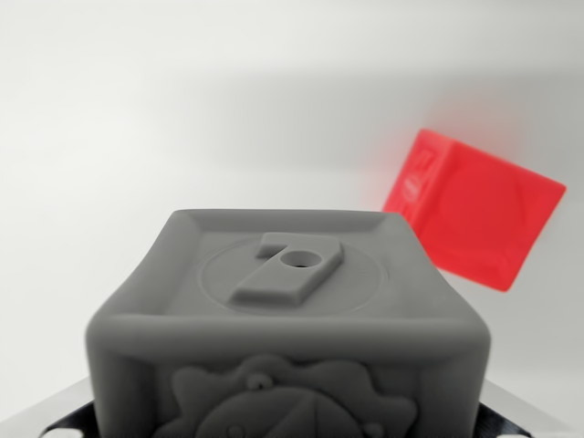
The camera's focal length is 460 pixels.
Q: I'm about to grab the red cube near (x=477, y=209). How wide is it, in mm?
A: 71 mm.
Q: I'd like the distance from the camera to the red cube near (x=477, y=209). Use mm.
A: 201 mm.
